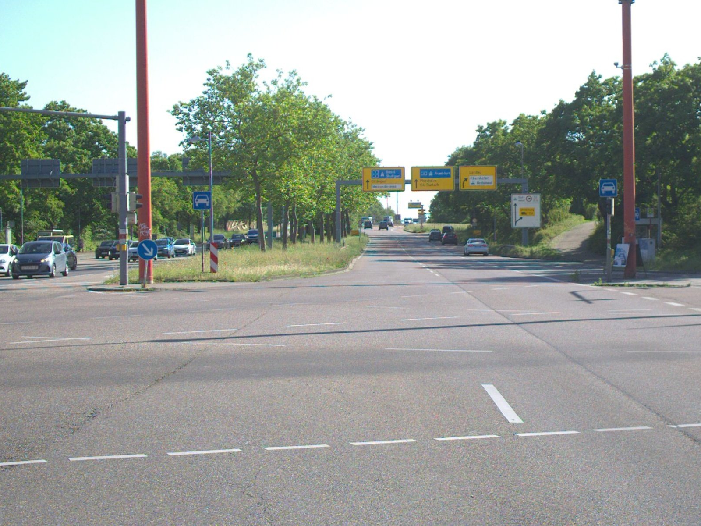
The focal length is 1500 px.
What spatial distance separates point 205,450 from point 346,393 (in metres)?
3.89

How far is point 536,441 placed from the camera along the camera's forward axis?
11.7 metres

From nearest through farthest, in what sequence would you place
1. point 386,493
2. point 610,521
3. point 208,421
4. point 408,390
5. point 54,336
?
point 610,521, point 386,493, point 208,421, point 408,390, point 54,336

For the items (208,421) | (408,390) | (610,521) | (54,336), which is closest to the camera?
(610,521)

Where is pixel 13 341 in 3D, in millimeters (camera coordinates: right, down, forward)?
(-4919, 1134, 21930)

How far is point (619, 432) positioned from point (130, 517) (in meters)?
4.94

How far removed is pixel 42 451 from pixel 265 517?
3.08 m

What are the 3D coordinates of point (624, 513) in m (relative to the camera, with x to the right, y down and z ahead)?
(1.58, 1.43, 8.62)

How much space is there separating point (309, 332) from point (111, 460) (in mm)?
13355

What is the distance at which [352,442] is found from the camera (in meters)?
11.5

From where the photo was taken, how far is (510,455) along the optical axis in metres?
10.8

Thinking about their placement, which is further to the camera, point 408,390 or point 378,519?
point 408,390

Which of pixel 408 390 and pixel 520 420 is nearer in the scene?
pixel 520 420

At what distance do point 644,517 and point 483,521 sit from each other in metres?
0.96

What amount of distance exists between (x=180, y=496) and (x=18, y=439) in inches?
111

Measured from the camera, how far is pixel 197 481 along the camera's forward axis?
9.79 metres

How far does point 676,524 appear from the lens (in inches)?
327

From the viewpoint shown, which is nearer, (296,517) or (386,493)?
(296,517)

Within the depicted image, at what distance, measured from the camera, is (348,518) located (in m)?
8.44

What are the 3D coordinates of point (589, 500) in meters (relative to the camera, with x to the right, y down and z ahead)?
(1.44, 1.42, 9.01)

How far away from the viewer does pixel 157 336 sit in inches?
898

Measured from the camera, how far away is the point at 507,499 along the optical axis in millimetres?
9025

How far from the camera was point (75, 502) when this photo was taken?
29.4 feet
